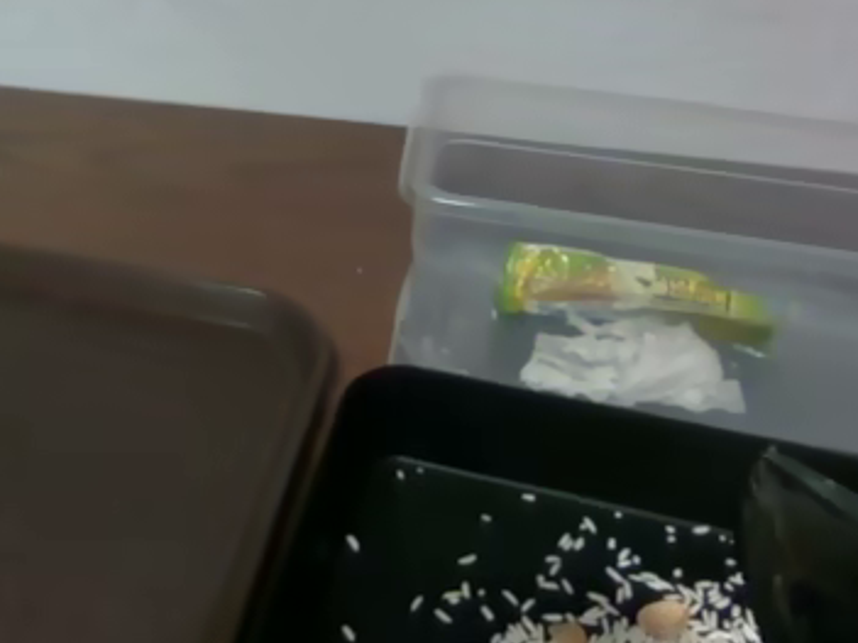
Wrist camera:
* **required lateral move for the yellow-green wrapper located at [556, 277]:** right
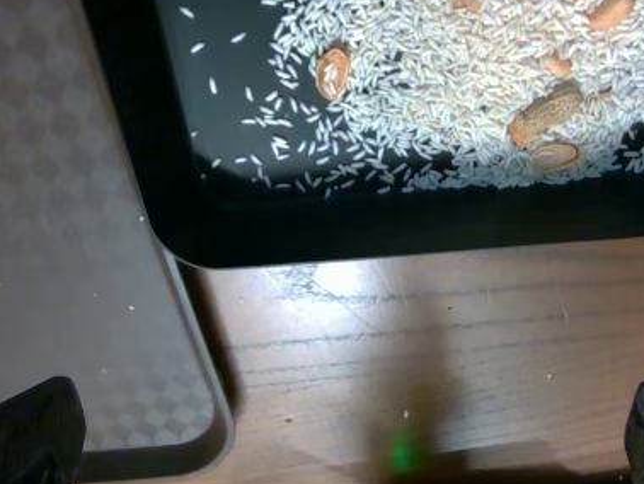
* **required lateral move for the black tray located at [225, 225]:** left
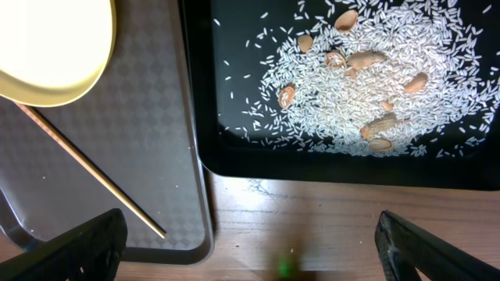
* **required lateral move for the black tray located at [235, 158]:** left
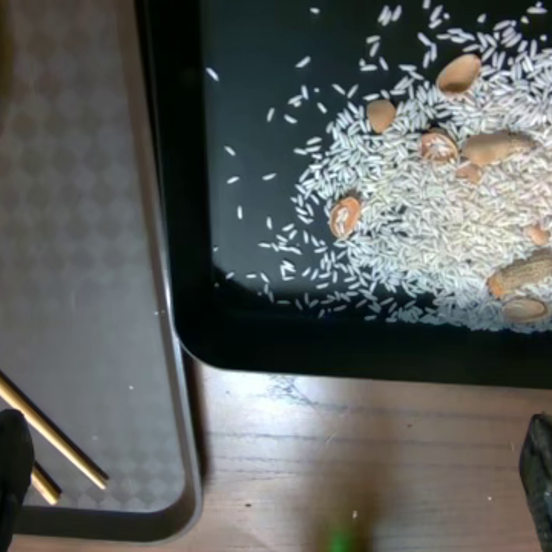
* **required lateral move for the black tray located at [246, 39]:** left
